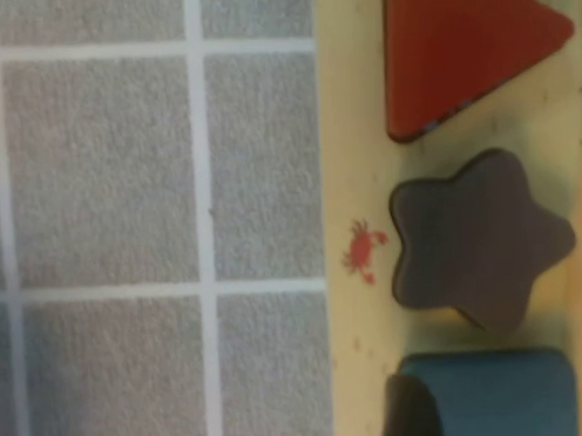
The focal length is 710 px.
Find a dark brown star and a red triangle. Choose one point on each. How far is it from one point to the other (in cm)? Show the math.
Dark brown star: pixel (479, 239), depth ≈ 13.9 cm
Red triangle: pixel (467, 52), depth ≈ 13.7 cm
Offset in the image plane ≈ 3.6 cm
Depth offset = 13.9 − 13.7 = 0.2 cm
Total distance = √(offset in the image plane² + depth offset²) = √(3.6² + 0.2²) = 3.6 cm
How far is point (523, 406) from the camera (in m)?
0.14
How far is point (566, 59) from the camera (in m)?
0.14
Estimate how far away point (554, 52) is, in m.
0.14
